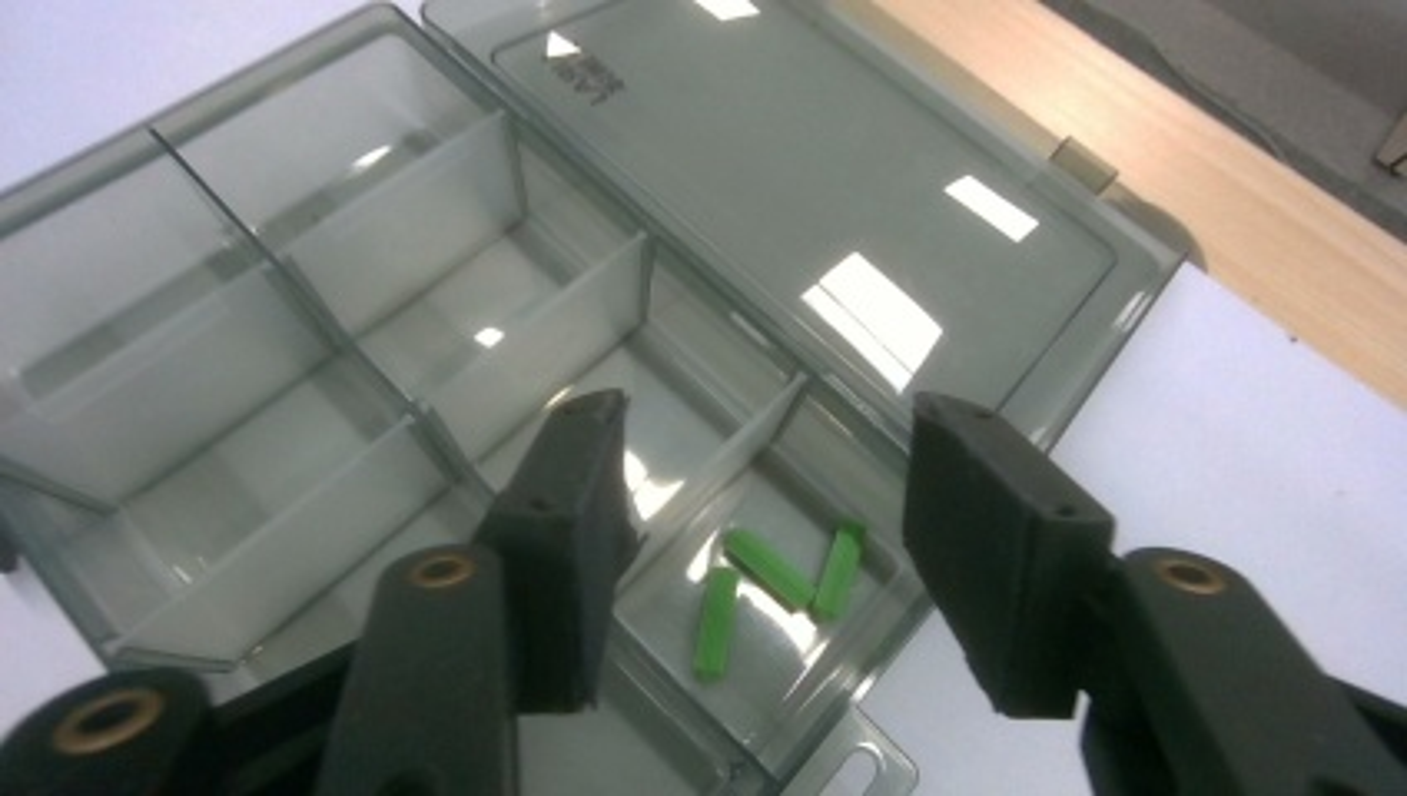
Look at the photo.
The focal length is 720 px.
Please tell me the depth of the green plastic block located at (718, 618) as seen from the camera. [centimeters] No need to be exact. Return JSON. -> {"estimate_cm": 17}
